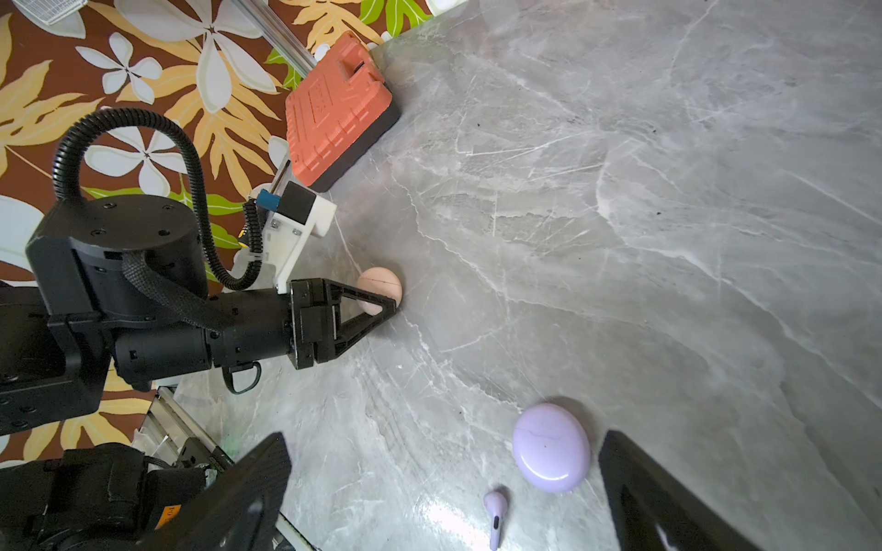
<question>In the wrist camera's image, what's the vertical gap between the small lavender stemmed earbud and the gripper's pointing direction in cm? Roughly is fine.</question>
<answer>Down 14 cm</answer>
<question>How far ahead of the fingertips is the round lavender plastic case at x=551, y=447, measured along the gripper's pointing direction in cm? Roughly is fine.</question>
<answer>Roughly 7 cm</answer>
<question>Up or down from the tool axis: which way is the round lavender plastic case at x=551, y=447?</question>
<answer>Down</answer>
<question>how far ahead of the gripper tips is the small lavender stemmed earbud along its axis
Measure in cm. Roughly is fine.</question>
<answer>Roughly 6 cm</answer>
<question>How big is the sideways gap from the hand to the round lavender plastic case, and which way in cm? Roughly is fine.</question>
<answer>Right 7 cm</answer>
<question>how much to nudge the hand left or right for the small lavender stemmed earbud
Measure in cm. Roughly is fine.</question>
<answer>Right 4 cm</answer>
